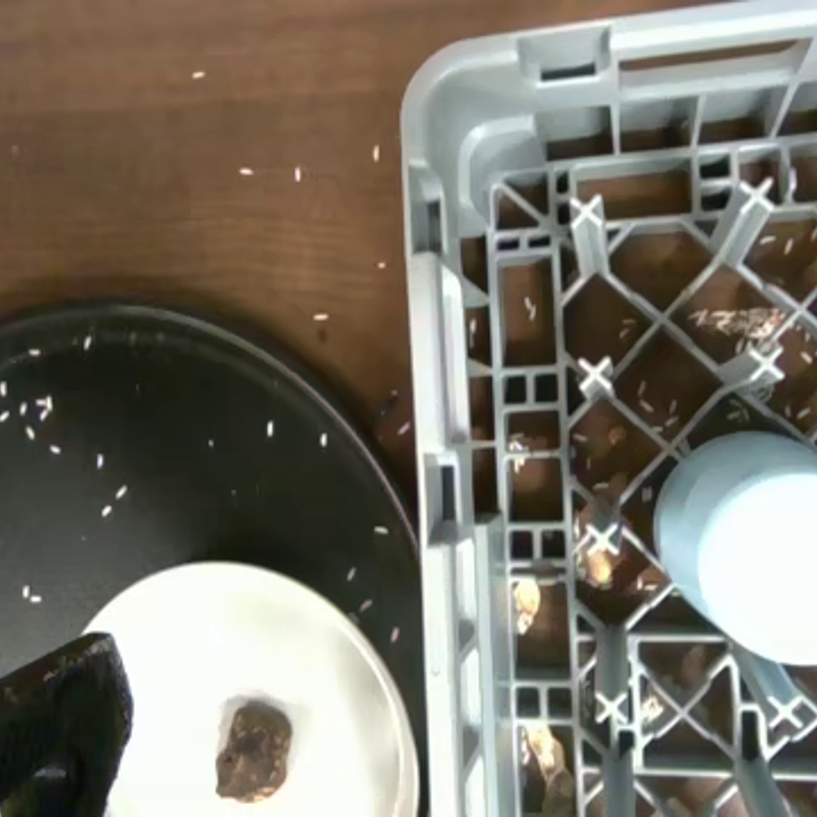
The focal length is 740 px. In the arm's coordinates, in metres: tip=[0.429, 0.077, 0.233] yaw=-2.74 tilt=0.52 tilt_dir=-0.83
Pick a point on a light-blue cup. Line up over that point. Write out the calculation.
Light-blue cup: pixel (781, 543)
Going straight down, the gripper lands at: (574, 520)
Error right in the picture: about 0.064 m
Error up in the picture: about 0.003 m
Picture right, in the arm's axes = (cos(yaw), sin(yaw)) = (cos(-2.74), sin(-2.74)) = (-0.920, -0.391)
Picture up, in the arm's axes = (-sin(yaw), cos(yaw)) = (0.391, -0.920)
Move = error right * picture right + error up * picture up = 0.064 * (-0.920, -0.391) + 0.003 * (0.391, -0.920) = (-0.058, -0.028) m
Goal = tip + move = (0.429, 0.077) + (-0.058, -0.028) = (0.371, 0.049) m
Length of the move = sqrt((-0.058)^2 + (-0.028)^2) = 0.064 m
Lined up already (within 0.02 m)? 0.064 >= 0.02, so no
